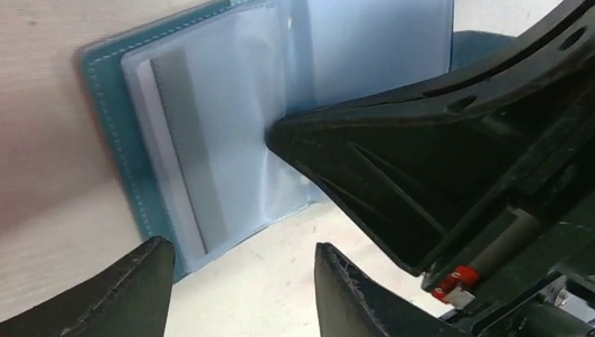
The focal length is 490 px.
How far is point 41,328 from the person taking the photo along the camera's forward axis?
0.245ft

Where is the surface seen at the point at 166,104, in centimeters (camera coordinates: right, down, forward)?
(-4.6, -2.2, 16.7)

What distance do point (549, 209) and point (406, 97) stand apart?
61 mm

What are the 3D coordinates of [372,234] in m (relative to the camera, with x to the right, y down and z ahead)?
(0.028, 0.025, 0.186)

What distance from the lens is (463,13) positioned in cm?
26.8

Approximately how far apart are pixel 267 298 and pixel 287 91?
0.370ft

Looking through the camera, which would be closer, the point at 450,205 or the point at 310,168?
the point at 450,205

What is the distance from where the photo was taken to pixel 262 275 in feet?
0.795

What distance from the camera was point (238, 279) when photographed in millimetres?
232

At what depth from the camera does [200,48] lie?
168 mm

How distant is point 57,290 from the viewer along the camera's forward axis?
0.562ft

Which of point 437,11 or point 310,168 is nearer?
point 310,168

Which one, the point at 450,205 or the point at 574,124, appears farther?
the point at 450,205

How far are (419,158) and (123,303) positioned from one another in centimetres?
11.1

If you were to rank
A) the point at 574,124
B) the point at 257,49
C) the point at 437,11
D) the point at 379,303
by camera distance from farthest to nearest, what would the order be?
1. the point at 437,11
2. the point at 257,49
3. the point at 574,124
4. the point at 379,303

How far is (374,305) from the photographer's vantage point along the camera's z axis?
0.302 feet

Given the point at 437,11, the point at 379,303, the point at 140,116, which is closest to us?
the point at 379,303

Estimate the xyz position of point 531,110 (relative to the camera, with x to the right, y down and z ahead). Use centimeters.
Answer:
(6.7, -1.6, 14.5)

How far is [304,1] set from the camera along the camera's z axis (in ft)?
0.617

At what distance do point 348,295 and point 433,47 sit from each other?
0.555 feet

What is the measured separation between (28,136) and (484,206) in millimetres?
145

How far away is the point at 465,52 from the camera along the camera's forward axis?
24.7 cm

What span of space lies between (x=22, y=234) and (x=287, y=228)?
12.4cm
